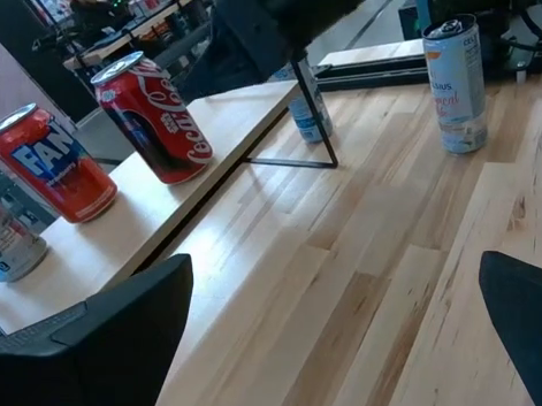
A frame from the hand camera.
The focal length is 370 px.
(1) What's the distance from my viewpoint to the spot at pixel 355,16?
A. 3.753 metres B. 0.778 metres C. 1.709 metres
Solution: A.
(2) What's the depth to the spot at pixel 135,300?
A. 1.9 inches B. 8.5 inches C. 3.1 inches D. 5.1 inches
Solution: C.
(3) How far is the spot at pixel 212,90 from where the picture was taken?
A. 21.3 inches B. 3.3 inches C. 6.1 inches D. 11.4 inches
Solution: D.
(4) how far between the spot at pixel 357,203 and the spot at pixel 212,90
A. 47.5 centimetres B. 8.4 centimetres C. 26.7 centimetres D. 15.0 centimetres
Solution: C.
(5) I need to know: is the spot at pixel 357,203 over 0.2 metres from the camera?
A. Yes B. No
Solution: A.
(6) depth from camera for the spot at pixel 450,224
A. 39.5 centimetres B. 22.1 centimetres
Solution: A.
